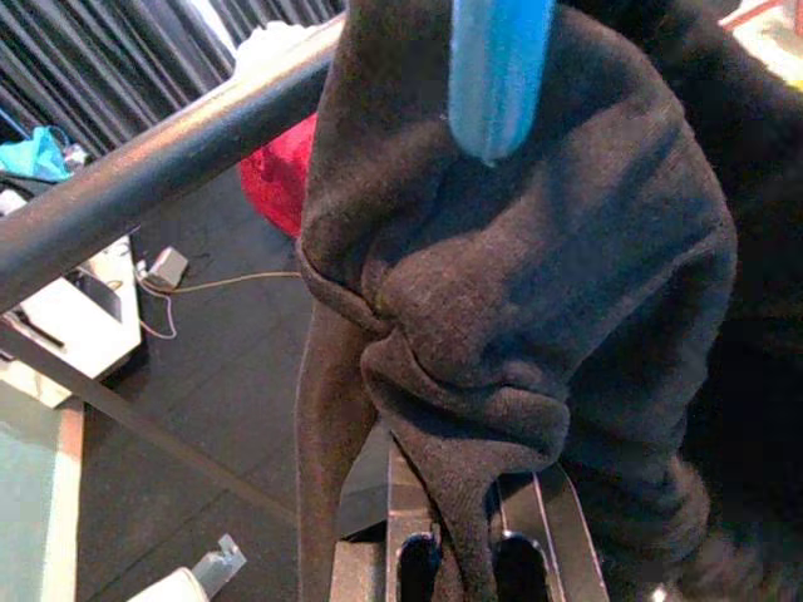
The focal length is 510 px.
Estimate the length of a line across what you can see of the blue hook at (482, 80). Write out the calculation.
Actual size ≈ 1.2 cm
Edge pixels: (449, 79), (540, 84)
Size in the image = sqrt((540 - 449)^2 + (84 - 79)^2) = 91 px
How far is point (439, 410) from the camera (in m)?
0.071
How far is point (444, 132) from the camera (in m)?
0.067
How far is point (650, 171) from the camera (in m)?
0.072
